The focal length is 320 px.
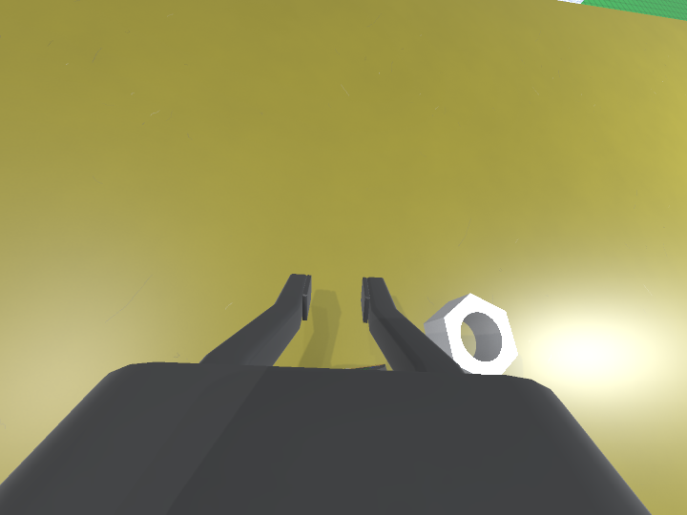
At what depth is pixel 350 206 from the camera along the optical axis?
0.191 metres

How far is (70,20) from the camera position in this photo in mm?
180

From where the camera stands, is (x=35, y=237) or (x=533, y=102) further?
(x=533, y=102)

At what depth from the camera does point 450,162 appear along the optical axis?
0.228 metres

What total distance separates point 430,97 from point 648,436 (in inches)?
10.35

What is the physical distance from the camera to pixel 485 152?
24.2 cm

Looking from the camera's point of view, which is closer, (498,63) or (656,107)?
(498,63)

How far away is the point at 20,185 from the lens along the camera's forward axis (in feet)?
0.473

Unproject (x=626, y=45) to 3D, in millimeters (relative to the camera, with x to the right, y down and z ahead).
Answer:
(333, -250, 381)

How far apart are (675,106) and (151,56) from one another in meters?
0.516

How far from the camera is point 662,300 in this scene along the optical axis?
242 millimetres

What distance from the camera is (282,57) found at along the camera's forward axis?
0.710 feet

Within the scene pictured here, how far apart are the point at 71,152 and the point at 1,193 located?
0.106ft

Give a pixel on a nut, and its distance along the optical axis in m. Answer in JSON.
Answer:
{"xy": [484, 331], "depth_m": 0.177}

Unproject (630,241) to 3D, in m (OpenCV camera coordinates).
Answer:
(0.226, -0.012, 0.256)

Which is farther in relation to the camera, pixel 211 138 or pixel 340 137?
pixel 340 137

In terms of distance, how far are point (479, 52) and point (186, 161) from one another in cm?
26.7

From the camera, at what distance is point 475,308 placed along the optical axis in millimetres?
167
